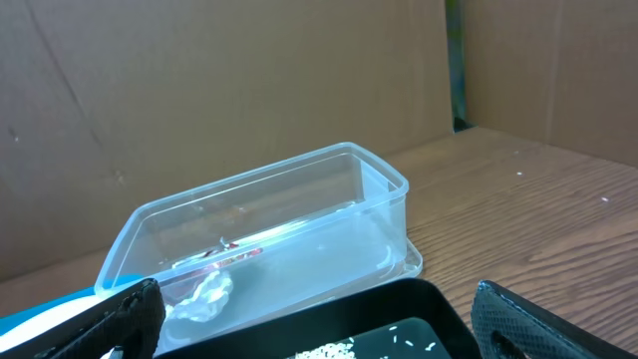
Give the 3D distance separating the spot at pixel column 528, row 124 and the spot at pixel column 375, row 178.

37.0 centimeters

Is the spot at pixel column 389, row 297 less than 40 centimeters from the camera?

yes

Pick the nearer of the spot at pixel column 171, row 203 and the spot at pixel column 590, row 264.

the spot at pixel column 590, row 264

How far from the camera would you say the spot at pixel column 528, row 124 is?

58.7 centimeters

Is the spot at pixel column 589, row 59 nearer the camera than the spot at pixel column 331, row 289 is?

no

